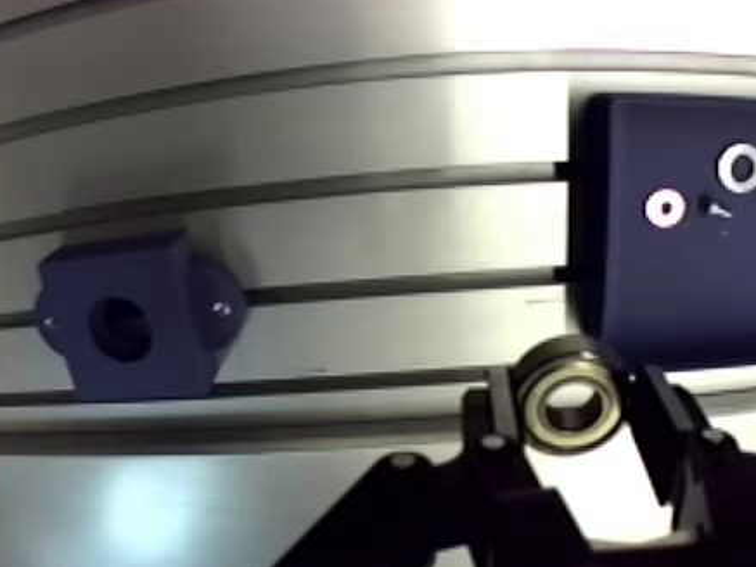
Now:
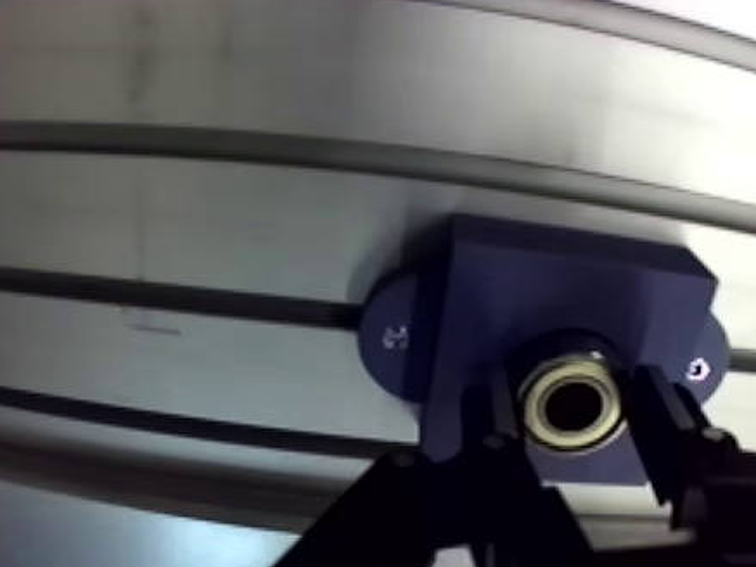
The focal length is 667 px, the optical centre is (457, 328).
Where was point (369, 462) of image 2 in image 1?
[84, 406]
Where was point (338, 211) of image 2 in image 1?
[13, 260]
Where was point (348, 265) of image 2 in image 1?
[27, 287]
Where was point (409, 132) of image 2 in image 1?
[27, 208]
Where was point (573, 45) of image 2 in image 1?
[80, 133]
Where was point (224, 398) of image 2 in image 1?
[4, 378]
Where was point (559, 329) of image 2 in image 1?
[101, 299]
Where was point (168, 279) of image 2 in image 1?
out of view
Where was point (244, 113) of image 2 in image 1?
out of view
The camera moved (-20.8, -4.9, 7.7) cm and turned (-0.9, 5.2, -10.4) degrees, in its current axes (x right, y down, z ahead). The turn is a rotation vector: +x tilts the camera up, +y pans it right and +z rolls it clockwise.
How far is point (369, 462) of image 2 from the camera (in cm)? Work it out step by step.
Same point in image 1: (84, 406)
Lens distortion: too large to triangulate
Depth ≈ 22.8 cm
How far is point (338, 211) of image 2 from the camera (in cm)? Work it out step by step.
Same point in image 1: (13, 260)
Lens distortion: too large to triangulate
Depth ≈ 18.5 cm
